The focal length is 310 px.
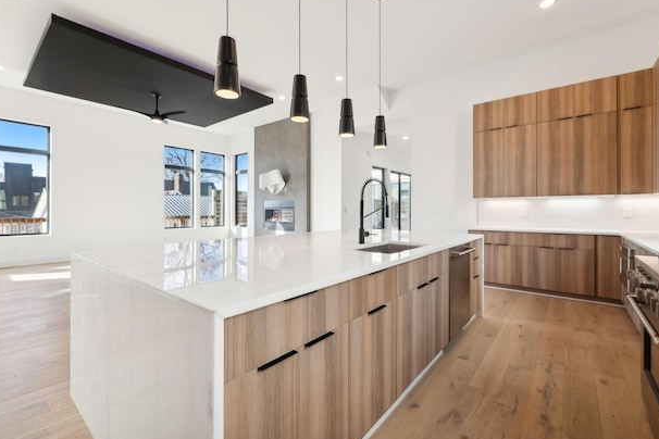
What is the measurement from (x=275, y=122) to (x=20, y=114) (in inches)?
181

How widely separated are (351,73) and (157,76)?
9.16ft

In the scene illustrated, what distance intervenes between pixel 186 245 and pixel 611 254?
13.3 feet

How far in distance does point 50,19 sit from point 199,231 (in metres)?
5.73

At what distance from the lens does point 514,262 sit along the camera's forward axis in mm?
3799

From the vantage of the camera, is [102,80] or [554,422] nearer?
[554,422]

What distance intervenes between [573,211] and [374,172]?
4.41m

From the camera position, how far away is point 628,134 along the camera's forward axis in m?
3.18

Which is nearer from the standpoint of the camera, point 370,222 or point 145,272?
point 145,272

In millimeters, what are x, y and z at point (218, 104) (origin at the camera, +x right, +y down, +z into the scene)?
(-1957, -2023, 5502)

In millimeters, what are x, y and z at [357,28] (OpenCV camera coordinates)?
(325, -2210, 3575)

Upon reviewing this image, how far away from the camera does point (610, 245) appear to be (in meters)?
3.20

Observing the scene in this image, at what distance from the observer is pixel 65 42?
3.53m

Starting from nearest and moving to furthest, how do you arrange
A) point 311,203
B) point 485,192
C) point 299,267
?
1. point 299,267
2. point 485,192
3. point 311,203

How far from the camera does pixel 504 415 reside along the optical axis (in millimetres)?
1599

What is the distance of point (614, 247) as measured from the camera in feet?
10.4

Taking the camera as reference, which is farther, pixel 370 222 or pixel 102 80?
pixel 370 222

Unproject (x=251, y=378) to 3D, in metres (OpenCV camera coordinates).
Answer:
(-0.21, 0.44, 0.86)

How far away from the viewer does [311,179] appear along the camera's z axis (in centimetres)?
661

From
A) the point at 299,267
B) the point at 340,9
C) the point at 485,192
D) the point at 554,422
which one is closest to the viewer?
the point at 299,267

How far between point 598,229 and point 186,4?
17.2ft

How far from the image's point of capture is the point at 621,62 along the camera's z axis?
3.45 m

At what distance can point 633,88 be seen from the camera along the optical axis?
10.3 ft
